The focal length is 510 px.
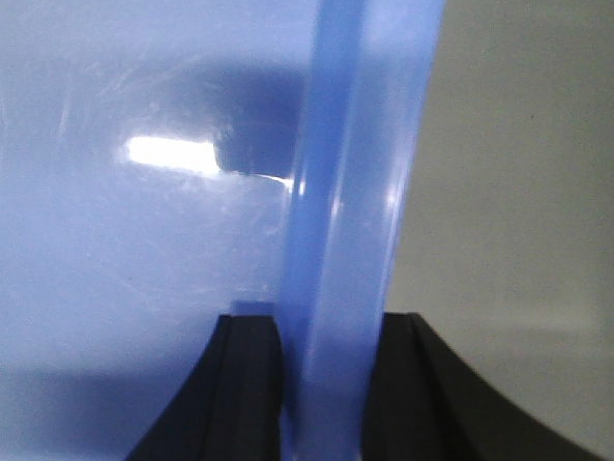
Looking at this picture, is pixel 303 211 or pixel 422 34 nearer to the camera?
pixel 422 34

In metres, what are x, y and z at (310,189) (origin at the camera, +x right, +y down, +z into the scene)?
(0.001, -0.010, 0.127)

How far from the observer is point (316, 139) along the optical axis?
127 millimetres

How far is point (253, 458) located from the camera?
7.0 centimetres

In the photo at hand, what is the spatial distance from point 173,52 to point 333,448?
0.10 meters

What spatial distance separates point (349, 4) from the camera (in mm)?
109

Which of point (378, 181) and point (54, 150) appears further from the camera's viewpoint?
point (54, 150)

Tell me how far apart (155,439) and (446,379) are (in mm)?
45

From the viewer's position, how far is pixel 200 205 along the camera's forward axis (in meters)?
0.14

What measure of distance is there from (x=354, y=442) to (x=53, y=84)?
0.11 metres

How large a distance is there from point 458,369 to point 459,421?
0.055ft

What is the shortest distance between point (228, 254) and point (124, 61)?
0.182 ft

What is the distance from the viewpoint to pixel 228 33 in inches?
5.14

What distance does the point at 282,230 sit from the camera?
0.14 meters

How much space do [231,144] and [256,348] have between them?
5.9cm

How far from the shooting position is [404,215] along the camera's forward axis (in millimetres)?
350

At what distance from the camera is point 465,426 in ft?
0.23

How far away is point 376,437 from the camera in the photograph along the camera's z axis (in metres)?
0.08

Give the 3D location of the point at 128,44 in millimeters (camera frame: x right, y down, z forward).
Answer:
(-45, -47, 129)

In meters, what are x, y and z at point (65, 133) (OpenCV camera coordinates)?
(-0.061, -0.025, 0.131)
